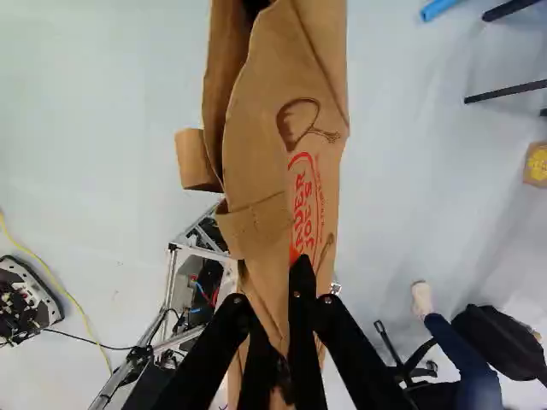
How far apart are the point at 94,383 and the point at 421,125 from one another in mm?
3057

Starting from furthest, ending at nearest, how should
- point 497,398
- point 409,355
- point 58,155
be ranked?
point 409,355 → point 58,155 → point 497,398

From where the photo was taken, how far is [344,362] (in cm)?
10.1

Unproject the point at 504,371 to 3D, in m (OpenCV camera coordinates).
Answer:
(1.179, 0.837, 1.021)

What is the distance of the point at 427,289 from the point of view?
4.157 feet

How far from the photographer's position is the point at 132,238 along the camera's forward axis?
48.23 inches

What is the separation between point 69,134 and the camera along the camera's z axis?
103.6 cm

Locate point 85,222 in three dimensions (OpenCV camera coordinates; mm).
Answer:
(-1166, 55, 1191)

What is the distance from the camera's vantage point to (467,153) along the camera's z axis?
1.04m

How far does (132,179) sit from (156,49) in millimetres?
652

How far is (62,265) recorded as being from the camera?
1286 mm

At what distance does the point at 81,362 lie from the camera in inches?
62.48

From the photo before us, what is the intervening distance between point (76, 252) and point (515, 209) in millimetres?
2641

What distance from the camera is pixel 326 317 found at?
117 millimetres

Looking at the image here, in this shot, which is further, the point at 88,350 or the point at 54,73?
the point at 88,350

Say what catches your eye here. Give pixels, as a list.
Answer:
- bag [295, 171]

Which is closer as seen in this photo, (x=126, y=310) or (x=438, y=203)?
(x=438, y=203)

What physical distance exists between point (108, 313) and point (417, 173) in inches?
85.18
